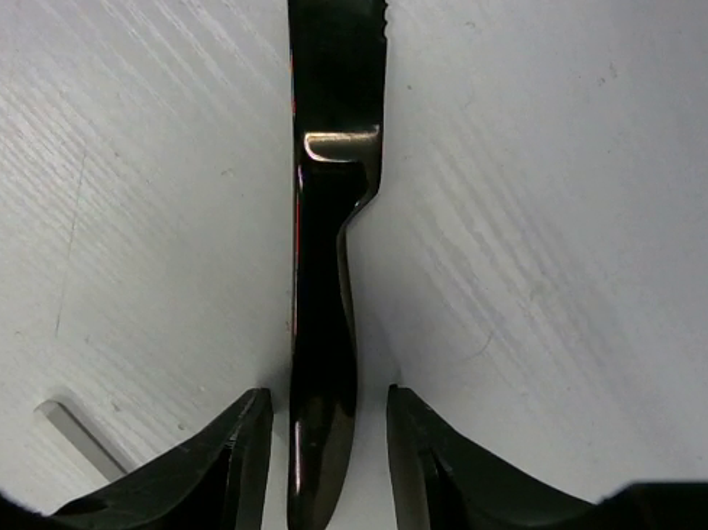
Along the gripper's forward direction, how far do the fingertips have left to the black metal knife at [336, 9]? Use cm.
3.8
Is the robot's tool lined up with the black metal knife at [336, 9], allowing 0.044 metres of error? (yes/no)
no
